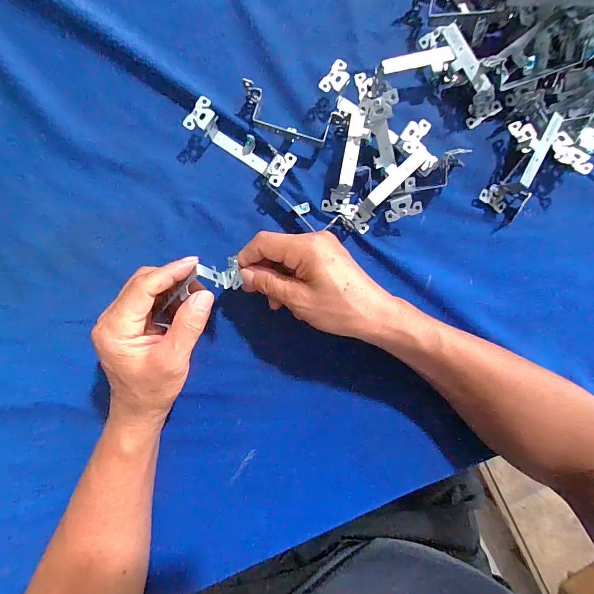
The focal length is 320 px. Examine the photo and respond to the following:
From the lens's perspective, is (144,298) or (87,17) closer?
(144,298)

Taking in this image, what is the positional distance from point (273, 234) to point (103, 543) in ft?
0.925

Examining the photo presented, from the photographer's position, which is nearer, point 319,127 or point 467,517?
point 319,127

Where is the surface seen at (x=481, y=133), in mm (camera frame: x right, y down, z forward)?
(182, -162, 319)

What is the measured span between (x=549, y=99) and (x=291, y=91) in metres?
0.252

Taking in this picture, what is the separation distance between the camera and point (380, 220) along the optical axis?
1.044 feet

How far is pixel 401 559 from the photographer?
0.310 metres

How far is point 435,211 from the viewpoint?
322mm

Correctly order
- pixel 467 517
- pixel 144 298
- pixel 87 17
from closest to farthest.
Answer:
pixel 144 298 → pixel 87 17 → pixel 467 517

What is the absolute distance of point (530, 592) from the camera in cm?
89.3

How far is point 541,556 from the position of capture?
865 millimetres

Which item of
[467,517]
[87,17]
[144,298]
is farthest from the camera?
[467,517]

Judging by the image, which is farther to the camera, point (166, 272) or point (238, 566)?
point (238, 566)

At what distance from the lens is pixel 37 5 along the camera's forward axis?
314 mm

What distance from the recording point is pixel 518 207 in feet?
1.014

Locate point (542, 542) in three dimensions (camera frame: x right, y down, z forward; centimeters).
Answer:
(65.4, 65.4, 85.6)

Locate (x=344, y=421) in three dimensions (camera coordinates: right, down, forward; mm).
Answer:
(51, 134, 346)

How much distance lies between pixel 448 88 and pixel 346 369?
0.991 feet

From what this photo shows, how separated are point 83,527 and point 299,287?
0.253m

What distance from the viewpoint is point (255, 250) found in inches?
10.34

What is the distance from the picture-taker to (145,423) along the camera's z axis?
0.856 ft

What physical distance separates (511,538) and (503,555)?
75 millimetres

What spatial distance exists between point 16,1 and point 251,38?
229 mm
